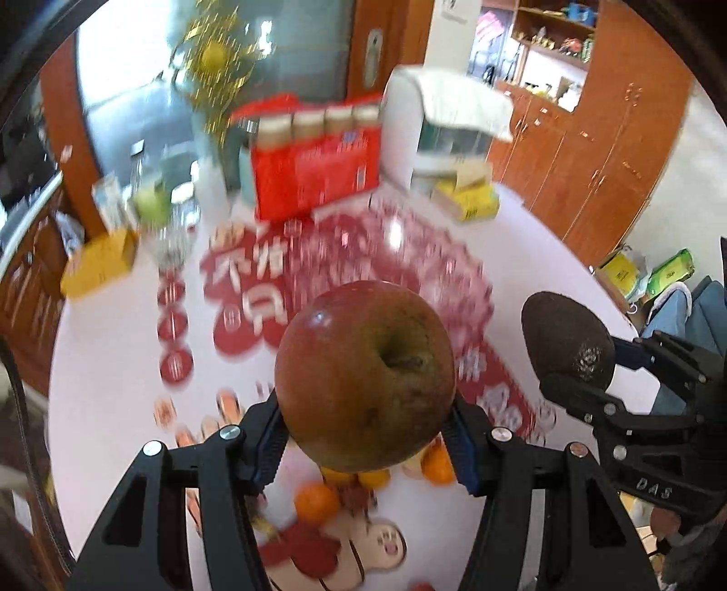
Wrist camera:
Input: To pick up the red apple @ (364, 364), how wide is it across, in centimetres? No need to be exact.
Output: 6 cm
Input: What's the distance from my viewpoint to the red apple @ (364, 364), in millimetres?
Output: 72 mm
